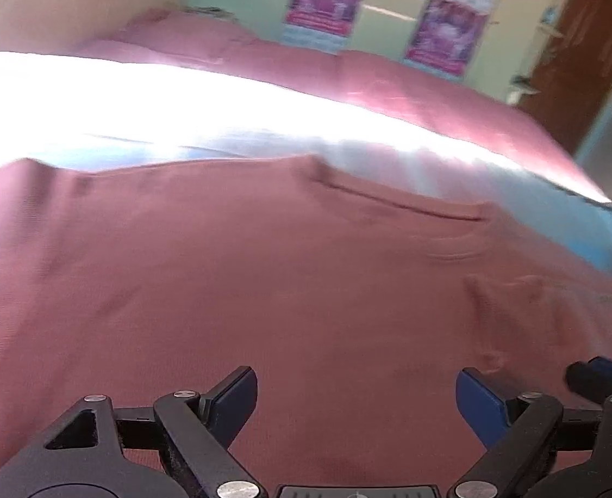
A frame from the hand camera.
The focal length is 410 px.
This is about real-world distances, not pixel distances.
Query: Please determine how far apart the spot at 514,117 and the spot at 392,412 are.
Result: Roughly 186.2 centimetres.
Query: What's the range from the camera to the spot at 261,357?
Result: About 19.9 centimetres from the camera.
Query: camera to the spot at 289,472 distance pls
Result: 15.8 centimetres or so.
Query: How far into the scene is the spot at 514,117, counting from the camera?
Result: Maybe 165.8 centimetres.
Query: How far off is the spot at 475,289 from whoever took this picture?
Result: 27.7 centimetres, roughly.
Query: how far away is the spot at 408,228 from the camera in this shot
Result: Depth: 31.3 centimetres.
